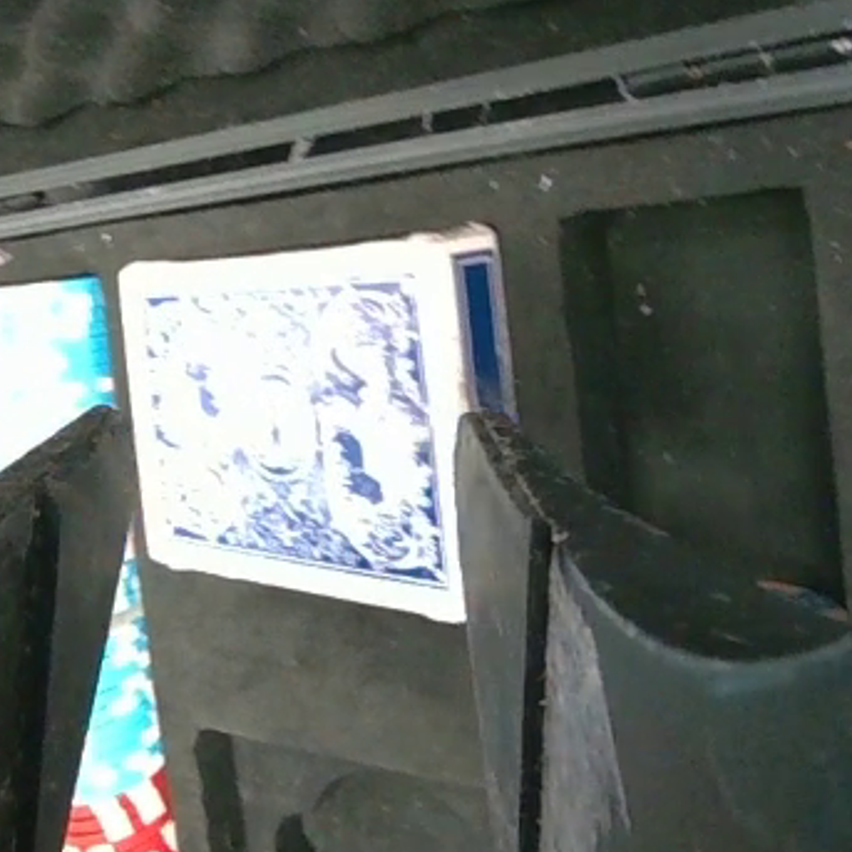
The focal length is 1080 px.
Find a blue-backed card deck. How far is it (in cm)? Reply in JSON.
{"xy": [314, 356], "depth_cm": 20.6}
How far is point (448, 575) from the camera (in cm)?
19.6
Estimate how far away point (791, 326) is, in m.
0.180
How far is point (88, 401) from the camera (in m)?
0.252
